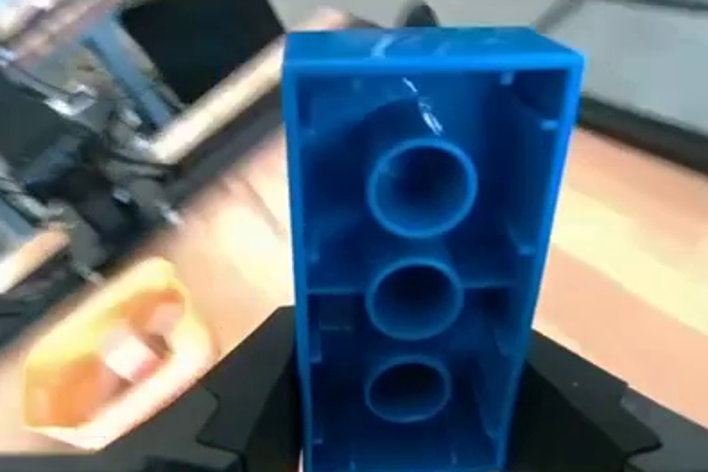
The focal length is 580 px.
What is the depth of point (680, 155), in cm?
39.7
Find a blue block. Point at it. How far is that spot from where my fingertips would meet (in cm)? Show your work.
Where the fingertips would meet: at (388, 337), depth ≈ 10.9 cm
Blue block: at (429, 243), depth ≈ 8.1 cm
Forward = object depth - fingertip depth = 8.1 - 10.9 = -2.8 cm
Right of the fingertips ≈ 0.3 cm
Down from the fingertips ≈ -1.8 cm
Straight-line distance = sqrt(forward^2 + right^2 + down^2) = sqrt((-2.8)^2 + 0.3^2 + (-1.8)^2) = 3.3 cm
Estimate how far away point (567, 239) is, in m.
0.40
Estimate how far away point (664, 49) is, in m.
1.76
